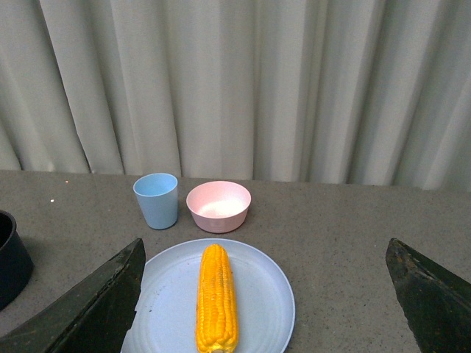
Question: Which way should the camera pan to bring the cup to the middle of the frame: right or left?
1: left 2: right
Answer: 1

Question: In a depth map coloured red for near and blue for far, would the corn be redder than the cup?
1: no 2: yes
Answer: 2

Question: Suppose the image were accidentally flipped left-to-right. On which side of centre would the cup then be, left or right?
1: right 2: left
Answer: 1

